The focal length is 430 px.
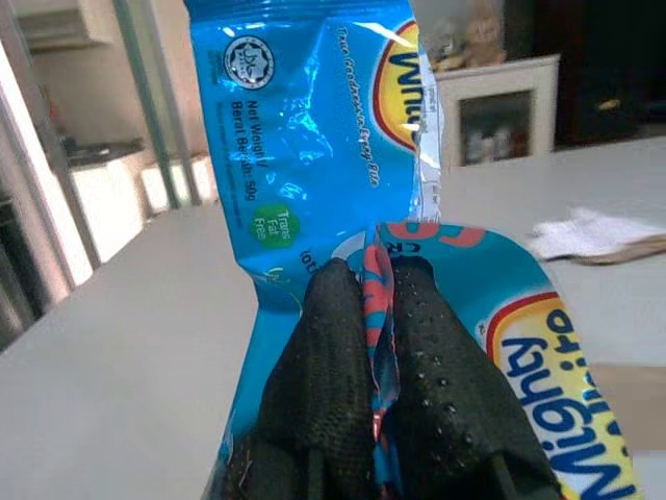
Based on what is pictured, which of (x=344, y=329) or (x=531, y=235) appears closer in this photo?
(x=344, y=329)

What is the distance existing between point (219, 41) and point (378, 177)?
0.053 meters

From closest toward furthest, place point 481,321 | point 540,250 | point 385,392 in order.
point 385,392 < point 481,321 < point 540,250

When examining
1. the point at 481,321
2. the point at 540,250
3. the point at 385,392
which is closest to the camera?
the point at 385,392

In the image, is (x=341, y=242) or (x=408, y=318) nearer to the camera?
(x=408, y=318)

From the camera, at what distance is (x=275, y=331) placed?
11.0 centimetres

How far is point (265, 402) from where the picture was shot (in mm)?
64

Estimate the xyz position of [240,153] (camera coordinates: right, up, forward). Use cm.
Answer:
(-2.4, 2.5, 11.1)

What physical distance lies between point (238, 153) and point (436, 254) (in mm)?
57

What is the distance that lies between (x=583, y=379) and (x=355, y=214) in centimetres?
6.4

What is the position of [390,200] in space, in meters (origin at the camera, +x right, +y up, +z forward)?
(0.015, 0.013, 0.115)

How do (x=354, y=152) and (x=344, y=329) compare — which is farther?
(x=354, y=152)

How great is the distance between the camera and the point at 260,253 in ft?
0.379

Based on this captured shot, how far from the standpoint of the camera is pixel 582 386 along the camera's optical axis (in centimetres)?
8.3

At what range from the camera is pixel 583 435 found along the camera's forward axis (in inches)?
2.94

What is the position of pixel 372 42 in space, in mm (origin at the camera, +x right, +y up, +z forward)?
(10, 54, 110)

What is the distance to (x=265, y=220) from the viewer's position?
11.4 centimetres

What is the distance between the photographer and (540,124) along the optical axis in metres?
1.250

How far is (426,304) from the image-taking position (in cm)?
7.2

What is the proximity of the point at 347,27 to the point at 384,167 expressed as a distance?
3.6 cm

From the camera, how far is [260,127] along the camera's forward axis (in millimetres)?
111

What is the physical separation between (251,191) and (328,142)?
24 millimetres
